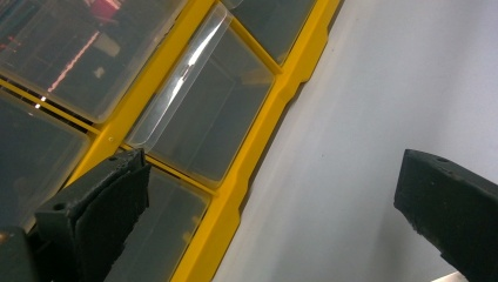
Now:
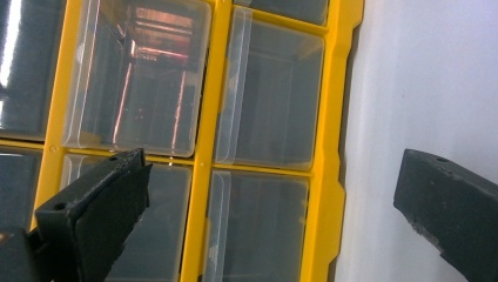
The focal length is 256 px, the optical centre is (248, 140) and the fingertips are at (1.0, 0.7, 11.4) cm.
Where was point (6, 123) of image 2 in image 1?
out of view
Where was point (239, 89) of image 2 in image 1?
[184, 85]
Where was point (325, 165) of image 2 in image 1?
[234, 189]
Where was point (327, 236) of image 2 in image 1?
[207, 261]
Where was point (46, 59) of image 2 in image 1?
out of view
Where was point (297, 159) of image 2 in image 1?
[204, 173]
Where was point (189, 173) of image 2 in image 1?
[87, 141]
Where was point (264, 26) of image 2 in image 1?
[234, 37]
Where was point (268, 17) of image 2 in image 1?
[241, 31]
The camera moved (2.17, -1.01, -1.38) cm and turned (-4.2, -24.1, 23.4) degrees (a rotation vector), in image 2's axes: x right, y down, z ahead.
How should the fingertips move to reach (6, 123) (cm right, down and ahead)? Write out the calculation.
Same point in image 1: out of view, so can't triangulate
Depth by eye ≈ 16.1 cm
Right of the camera ≈ -15.4 cm
Down from the camera ≈ -1.1 cm
Offset = (right, down, depth) − fingertips = (-15.4, -1.1, 16.1) − (1.0, 0.7, 11.4) = (-16.4, -1.8, 4.7) cm
Between the fingers? no
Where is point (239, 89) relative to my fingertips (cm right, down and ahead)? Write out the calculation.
Same point in image 1: (184, 85)
Lens distortion: small
With the camera's turn undone = (184, 85) rotated by (4.2, 24.1, -23.4) degrees = (270, 75)
Disparity in x = 270 − 239 = 31 px
Pixels from centre = 270 − 248 = 22 px
Depth = (focal length × move right − pixels from centre × move ahead) / disparity = (256 × 2.17 − 22 × (-1.38)) / 31 = (555.52 − (-30.36)) / 31 = 585.88 / 31 = 18.9 cm
Right of the camera = (x − centre x) × depth / focal length = (239 − 248) × 18.9 / 256 = -0.7 cm
Down from the camera = (y − centre y) × depth / focal length = (89 − 140) × 18.9 / 256 = -3.8 cm
Offset = (right, down, depth) − fingertips = (-0.7, -3.8, 18.9) − (1.0, 0.7, 11.4) = (-1.7, -4.5, 7.5) cm
Between the fingers? no
